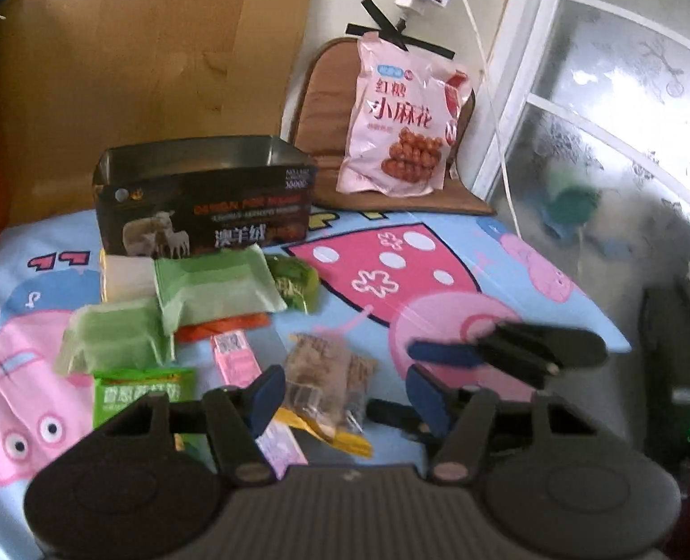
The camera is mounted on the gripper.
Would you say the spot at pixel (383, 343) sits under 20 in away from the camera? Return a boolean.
true

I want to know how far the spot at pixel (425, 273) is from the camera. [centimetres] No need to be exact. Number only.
33

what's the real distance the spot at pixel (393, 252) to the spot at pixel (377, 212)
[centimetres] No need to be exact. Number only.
10

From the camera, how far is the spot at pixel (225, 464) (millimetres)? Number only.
59

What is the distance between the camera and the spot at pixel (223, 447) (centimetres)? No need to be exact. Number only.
6

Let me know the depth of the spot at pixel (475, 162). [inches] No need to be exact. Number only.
26

